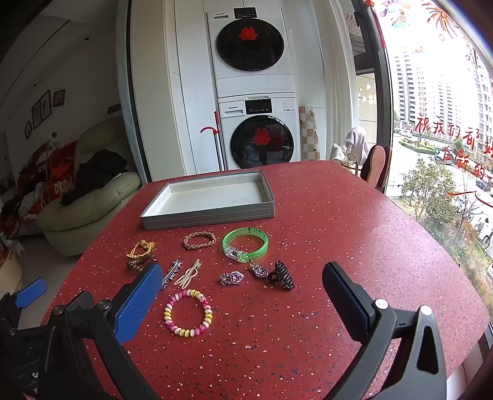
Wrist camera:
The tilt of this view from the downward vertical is 64°.
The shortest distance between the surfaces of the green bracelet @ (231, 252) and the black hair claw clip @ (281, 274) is 44mm.
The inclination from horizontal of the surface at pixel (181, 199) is 1°.
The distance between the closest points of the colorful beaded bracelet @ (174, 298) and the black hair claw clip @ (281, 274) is 84mm.
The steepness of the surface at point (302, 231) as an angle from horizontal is 0°.
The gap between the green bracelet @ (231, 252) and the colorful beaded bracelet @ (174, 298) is 77mm.
